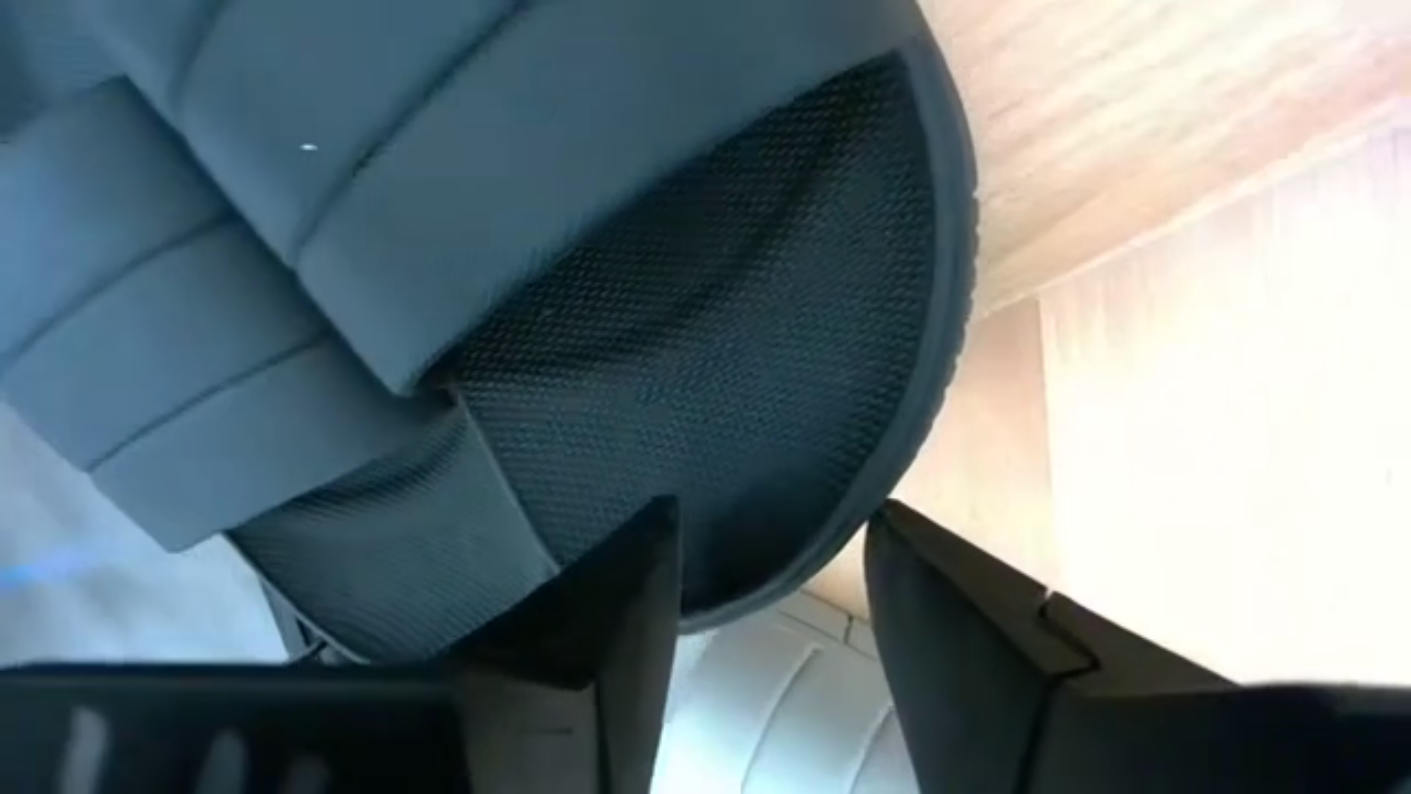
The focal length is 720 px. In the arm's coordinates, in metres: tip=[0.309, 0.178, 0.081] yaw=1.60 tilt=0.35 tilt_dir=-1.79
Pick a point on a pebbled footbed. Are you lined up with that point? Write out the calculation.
Pebbled footbed: pixel (686, 378)
Where the gripper would land: (798, 494)
Error right in the picture: about -0.020 m
Error up in the picture: about 0.019 m
Picture right, in the arm's axes = (cos(yaw), sin(yaw)) = (cos(1.60), sin(1.60)) = (-0.029, 1.000)
Picture up, in the arm's axes = (-sin(yaw), cos(yaw)) = (-1.000, -0.029)
Move = error right * picture right + error up * picture up = -0.020 * (-0.029, 1.000) + 0.019 * (-1.000, -0.029) = (-0.018, -0.021) m
New position = tip + move = (0.309, 0.178) + (-0.018, -0.021) = (0.291, 0.157) m
Distance to move = sqrt((-0.018)^2 + (-0.021)^2) = 0.028 m
Lined up (within 0.02 m)? 0.028 >= 0.02, so no
